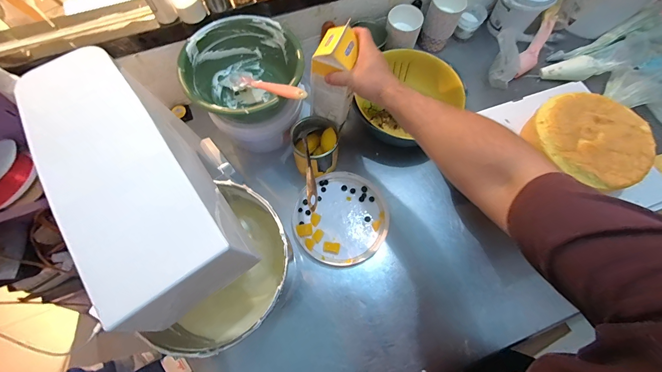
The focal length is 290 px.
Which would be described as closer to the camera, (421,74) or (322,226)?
(322,226)

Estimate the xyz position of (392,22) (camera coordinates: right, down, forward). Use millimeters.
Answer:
(148, -394, 690)

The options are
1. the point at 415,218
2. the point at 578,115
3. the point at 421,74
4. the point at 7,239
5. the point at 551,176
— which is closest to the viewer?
the point at 551,176

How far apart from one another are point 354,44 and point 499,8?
582 millimetres

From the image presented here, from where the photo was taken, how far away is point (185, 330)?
0.436m

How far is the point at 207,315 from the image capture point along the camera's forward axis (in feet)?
1.517

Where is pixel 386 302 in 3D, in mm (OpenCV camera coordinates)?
(111, 232, 569)

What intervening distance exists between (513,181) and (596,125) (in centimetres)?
29.9

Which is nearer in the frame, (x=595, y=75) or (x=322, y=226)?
(x=322, y=226)

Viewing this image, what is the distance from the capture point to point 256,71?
63.7cm

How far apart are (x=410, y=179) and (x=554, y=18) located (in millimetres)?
631

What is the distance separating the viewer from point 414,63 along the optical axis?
707mm

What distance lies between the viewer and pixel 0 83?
0.476m

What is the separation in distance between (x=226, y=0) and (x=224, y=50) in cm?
9.2

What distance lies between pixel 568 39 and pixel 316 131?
866 millimetres

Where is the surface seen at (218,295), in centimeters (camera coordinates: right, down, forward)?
(-19.0, 18.5, 48.3)

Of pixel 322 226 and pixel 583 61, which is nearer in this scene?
pixel 322 226

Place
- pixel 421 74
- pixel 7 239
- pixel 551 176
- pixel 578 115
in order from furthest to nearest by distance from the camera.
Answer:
pixel 7 239, pixel 421 74, pixel 578 115, pixel 551 176

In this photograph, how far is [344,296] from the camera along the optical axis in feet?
1.874

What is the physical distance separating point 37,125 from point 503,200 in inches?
20.87

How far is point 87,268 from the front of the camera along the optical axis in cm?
26.5

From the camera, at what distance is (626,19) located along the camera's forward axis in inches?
31.43

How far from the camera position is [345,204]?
0.650 metres
